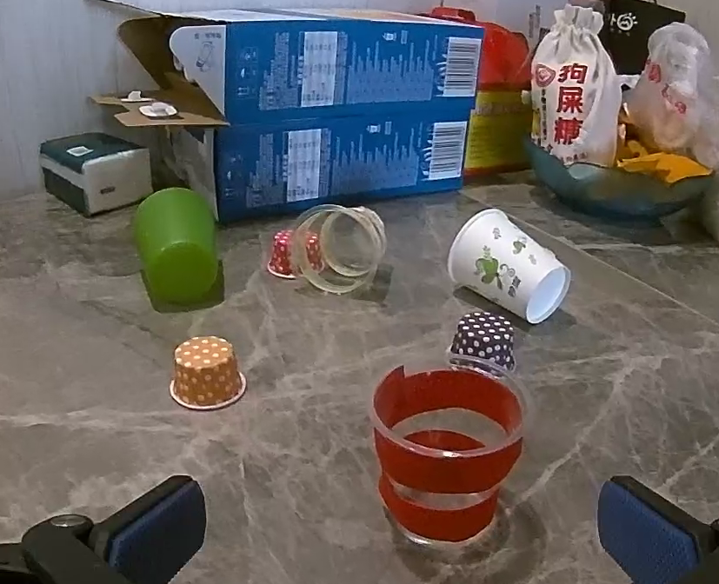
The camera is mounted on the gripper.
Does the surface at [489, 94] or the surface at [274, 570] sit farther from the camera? The surface at [489, 94]
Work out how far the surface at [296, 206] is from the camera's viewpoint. 67.4 cm
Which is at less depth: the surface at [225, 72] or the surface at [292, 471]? The surface at [292, 471]
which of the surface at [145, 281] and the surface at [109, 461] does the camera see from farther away The surface at [145, 281]
